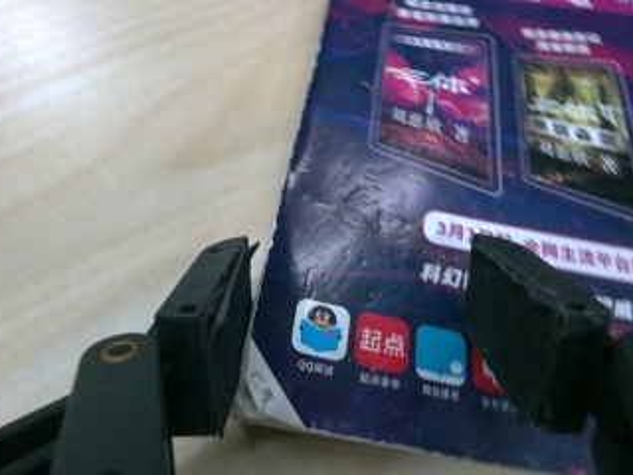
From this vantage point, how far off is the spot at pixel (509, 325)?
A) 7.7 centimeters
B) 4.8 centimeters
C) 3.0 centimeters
A
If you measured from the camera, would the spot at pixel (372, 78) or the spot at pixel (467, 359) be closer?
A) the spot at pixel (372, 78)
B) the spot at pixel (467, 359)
B
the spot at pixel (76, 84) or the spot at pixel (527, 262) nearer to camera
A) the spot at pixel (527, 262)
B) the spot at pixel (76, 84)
A
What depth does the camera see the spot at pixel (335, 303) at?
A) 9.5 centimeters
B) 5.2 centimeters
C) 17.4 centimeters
A
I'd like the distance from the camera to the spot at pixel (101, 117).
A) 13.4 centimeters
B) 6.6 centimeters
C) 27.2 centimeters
A
